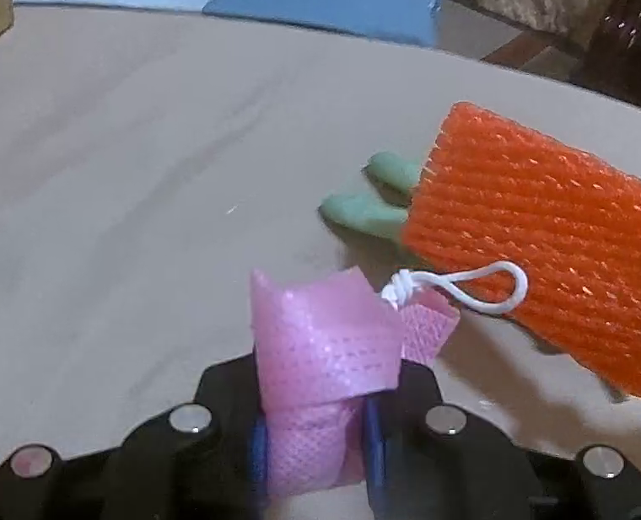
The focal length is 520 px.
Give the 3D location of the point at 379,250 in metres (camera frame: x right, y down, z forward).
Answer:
(0.030, -0.005, 0.266)

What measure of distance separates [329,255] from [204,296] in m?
0.065

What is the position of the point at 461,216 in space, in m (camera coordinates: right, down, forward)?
(0.051, -0.015, 0.182)

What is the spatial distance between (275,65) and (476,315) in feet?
0.819

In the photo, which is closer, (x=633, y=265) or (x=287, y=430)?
(x=287, y=430)

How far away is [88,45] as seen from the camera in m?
0.381

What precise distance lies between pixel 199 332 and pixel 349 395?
0.481ft

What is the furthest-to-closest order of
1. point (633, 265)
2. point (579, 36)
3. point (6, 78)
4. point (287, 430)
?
1. point (579, 36)
2. point (6, 78)
3. point (633, 265)
4. point (287, 430)

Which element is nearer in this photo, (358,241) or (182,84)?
(358,241)

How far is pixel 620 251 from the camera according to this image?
154mm

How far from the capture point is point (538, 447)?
7.86 inches

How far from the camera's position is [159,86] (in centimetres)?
34.7

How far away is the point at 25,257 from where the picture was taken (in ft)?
0.763

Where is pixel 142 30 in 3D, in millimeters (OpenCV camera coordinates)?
(-157, -197, 403)

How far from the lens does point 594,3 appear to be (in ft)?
5.527

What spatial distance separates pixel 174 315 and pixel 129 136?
0.462 ft

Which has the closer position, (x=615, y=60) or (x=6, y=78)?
(x=6, y=78)

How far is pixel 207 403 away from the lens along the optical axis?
0.285 ft

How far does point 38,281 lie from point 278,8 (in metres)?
0.359

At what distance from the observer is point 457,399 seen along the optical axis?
0.213 m

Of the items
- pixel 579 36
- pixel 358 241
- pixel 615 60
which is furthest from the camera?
pixel 579 36

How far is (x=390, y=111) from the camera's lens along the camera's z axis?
0.353 metres

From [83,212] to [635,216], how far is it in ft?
0.838
